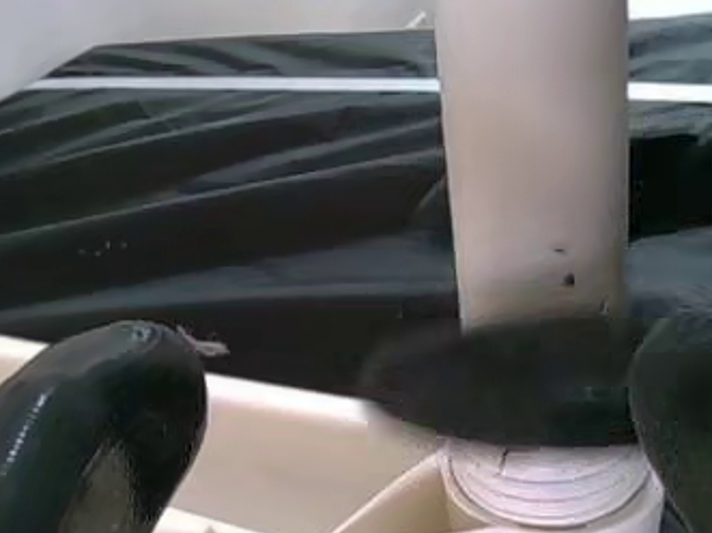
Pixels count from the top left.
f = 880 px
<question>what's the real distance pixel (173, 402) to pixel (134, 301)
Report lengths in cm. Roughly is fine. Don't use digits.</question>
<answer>Forty-five centimetres.</answer>
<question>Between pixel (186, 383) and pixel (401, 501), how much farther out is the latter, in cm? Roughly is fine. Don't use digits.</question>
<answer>Sixteen centimetres.</answer>
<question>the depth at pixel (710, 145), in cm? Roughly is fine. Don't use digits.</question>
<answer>Nineteen centimetres.</answer>
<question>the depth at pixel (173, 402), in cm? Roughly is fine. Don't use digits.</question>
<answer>Nine centimetres.</answer>
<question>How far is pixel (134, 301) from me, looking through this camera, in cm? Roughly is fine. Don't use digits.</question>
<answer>Fifty-three centimetres.</answer>
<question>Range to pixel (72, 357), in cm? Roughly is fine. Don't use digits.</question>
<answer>Eight centimetres.</answer>
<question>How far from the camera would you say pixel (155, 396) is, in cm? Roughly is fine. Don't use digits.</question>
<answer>Nine centimetres.</answer>
